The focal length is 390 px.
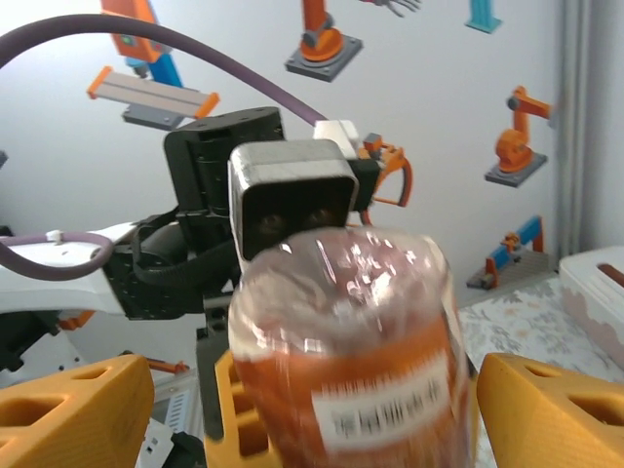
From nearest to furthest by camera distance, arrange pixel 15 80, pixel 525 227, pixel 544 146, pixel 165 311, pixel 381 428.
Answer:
pixel 381 428 → pixel 165 311 → pixel 15 80 → pixel 544 146 → pixel 525 227

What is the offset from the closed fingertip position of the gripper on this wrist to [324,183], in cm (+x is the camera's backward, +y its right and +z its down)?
(-4.2, 0.3, -5.2)

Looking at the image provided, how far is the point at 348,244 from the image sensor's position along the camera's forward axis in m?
0.098

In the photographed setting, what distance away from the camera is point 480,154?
704 mm

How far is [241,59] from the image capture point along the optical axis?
0.579 metres

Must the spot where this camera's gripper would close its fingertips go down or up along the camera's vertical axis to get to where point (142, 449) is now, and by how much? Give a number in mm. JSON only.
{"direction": "down", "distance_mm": 205}

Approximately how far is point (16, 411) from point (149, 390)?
0.092 ft

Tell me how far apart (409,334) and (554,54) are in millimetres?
763

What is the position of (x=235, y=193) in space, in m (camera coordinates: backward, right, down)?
(-0.134, -0.027, -0.014)

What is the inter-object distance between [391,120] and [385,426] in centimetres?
63.5

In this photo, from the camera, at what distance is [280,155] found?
0.455 ft

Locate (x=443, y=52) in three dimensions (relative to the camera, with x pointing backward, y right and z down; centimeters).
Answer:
(-62.1, 21.2, -29.5)

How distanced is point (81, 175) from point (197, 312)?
0.486m

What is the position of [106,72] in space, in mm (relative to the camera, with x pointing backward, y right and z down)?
(-556, -301, -235)

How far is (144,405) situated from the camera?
0.091 meters

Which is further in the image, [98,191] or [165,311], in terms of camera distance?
[98,191]

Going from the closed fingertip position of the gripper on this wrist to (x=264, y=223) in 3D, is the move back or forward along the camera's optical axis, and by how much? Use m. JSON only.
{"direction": "forward", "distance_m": 0.047}

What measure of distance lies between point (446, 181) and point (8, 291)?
65.8 centimetres

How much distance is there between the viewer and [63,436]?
0.206 feet

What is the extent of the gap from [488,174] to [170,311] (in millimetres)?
655

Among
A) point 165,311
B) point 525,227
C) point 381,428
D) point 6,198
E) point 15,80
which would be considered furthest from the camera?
point 525,227

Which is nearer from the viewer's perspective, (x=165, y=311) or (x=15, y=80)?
(x=165, y=311)

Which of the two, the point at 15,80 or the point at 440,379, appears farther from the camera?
the point at 15,80

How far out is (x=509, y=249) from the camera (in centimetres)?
80.3

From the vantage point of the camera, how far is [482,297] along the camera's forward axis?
0.781m

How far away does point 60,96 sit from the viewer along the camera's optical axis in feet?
1.833

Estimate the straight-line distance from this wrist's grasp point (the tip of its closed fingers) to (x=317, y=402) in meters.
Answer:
0.020
